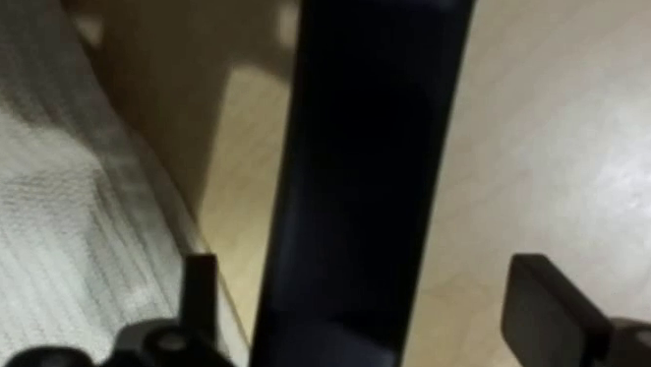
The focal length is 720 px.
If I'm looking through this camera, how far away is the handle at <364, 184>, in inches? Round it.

About 6 inches

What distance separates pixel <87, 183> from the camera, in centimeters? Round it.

About 21 centimeters

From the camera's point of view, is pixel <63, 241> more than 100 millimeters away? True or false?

True

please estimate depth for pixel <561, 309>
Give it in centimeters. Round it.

About 15 centimeters

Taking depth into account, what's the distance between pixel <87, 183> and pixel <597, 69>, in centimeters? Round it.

About 15 centimeters

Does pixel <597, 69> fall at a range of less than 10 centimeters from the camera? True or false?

False

